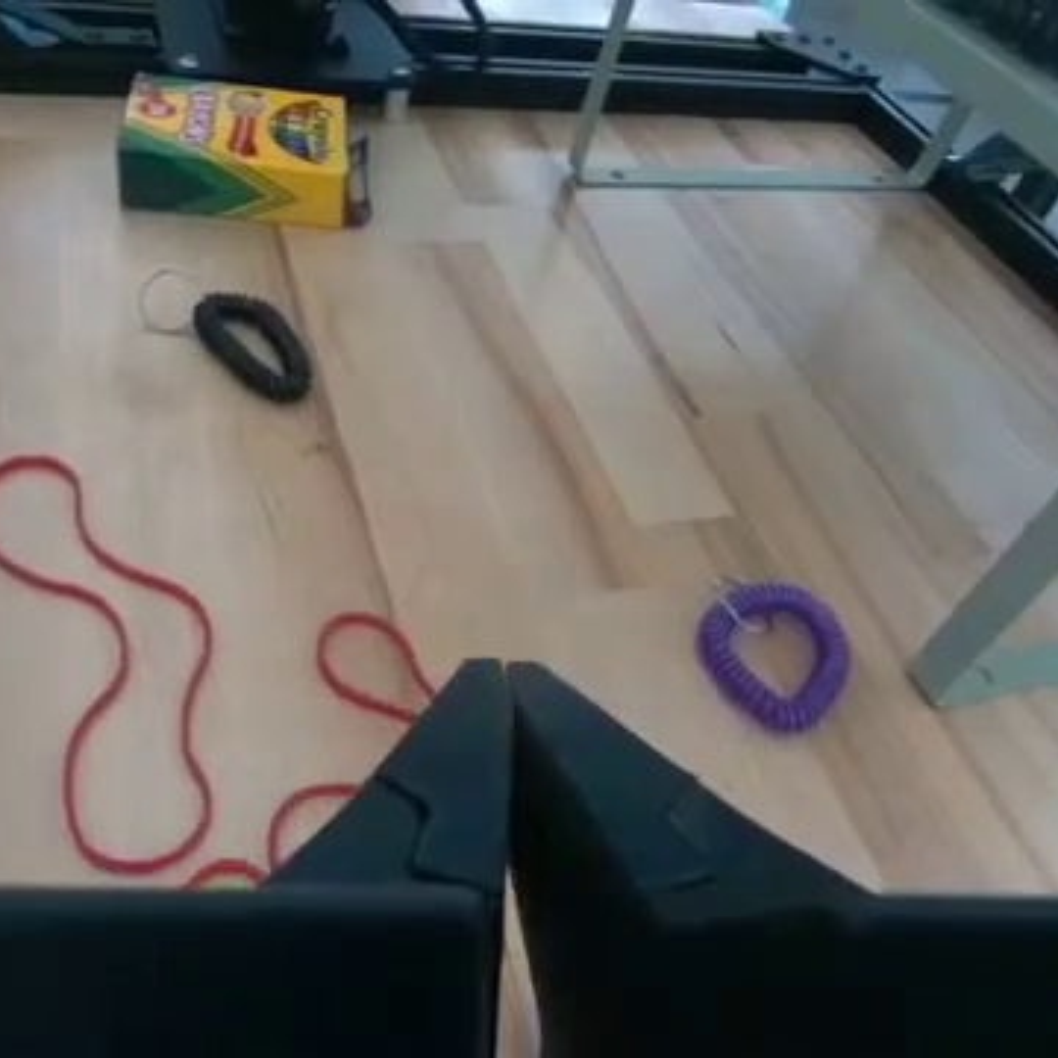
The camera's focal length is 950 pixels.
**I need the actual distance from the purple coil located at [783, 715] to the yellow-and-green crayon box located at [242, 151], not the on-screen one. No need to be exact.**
312 mm.

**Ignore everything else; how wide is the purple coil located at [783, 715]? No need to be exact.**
45 mm.

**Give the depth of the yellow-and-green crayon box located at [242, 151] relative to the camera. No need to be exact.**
406 mm.

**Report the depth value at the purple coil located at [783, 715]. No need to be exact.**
282 mm.

